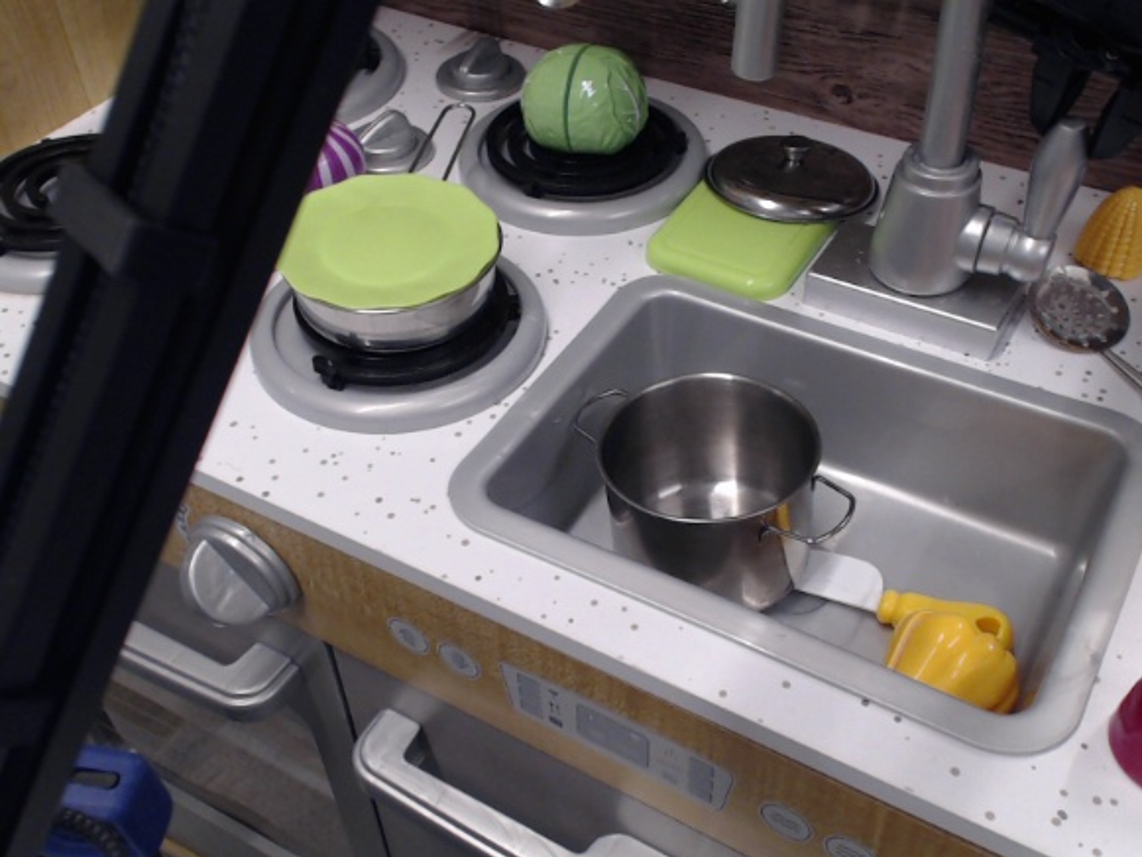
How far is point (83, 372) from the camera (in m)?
0.160
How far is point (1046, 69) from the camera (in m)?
0.464
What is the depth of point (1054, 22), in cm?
45.4
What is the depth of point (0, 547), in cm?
16.8
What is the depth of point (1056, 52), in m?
0.454
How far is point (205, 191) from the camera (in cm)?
15.5
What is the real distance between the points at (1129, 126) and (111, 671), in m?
0.425
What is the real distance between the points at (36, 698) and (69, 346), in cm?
5.4
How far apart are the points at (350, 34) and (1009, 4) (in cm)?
37.7
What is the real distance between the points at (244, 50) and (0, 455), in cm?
6.8
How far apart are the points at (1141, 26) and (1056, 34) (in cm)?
3.5
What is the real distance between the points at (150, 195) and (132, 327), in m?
0.017
